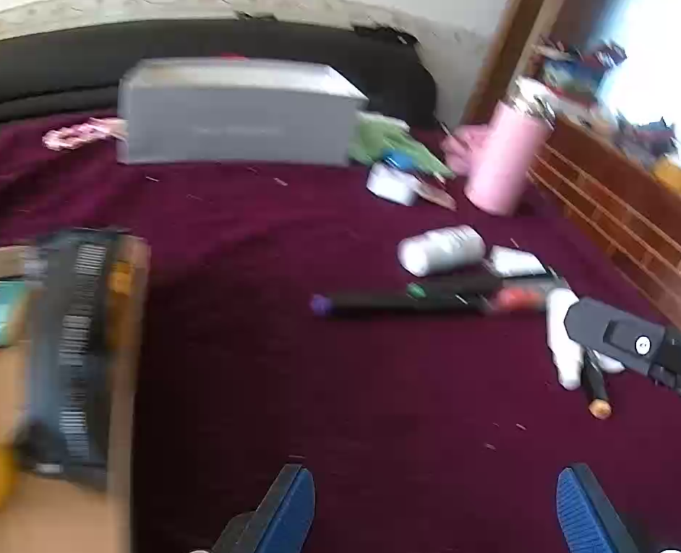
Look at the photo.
Q: Which is the more distant of the shallow cardboard tray located at (x=123, y=376) and the grey box located at (x=233, y=112)?
A: the grey box
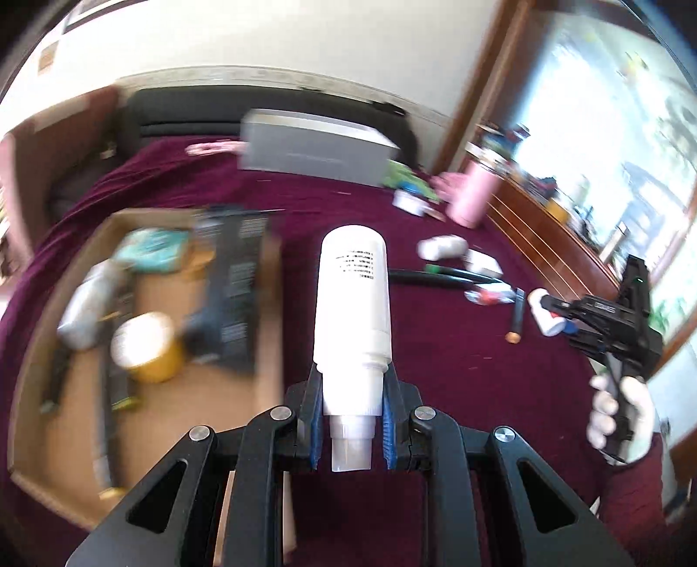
Q: Which is the more distant of the maroon bedspread located at (x=435, y=371) and the surface at (x=365, y=391)?
A: the maroon bedspread located at (x=435, y=371)
